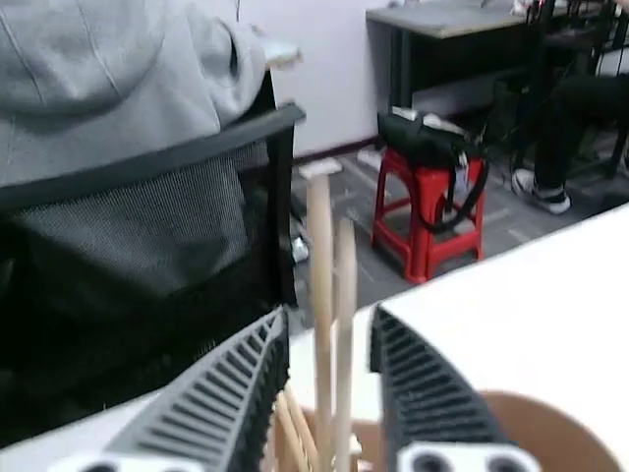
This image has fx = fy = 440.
1. Tell me the distance from the viewpoint to point <609, 102>. Roughly is fine.
Along the camera's viewing axis, point <609, 102> is 1.57 metres out.
2. Tell me the distance from the viewpoint to point <401, 178>. Roughly is fine.
Along the camera's viewing axis, point <401, 178> is 1.55 metres out.
3. Tell me the distance from the viewpoint to point <217, 181>. Roughly is fine.
Along the camera's viewing axis, point <217, 181> is 0.58 metres out.
4. Tell me the distance from the viewpoint to point <568, 128>. Roughly is fine.
Along the camera's viewing axis, point <568, 128> is 1.73 metres out.
5. Tell me the distance from the viewpoint to point <50, 236>. Roughly is fine.
Along the camera's viewing axis, point <50, 236> is 0.53 metres out.
6. Tell me the distance from the viewpoint to point <239, 394>. Roughly is fine.
Along the camera's viewing axis, point <239, 394> is 0.09 metres out.
7. Looking at this photo, what's the depth of point <52, 325>? Roughly is fine.
The distance between the lens and point <52, 325> is 0.63 metres.
